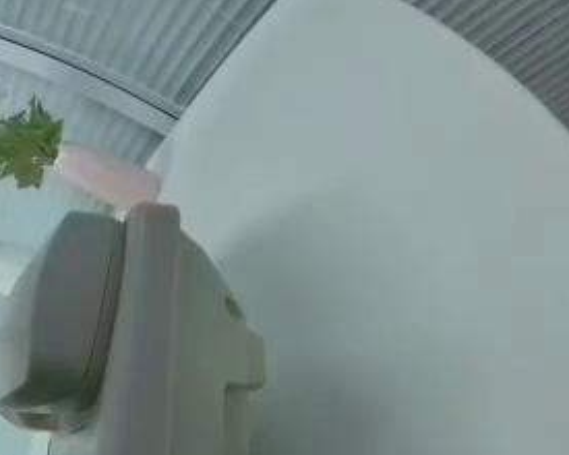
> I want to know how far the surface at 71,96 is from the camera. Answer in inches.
~15.7 inches.
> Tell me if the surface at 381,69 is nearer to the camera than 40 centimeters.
Yes.
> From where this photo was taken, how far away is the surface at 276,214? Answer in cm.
~20.1 centimeters.
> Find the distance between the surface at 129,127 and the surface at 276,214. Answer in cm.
~38.1 centimeters.
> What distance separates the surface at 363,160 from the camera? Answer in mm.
~171 millimeters.
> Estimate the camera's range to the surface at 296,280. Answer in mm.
~166 millimeters.
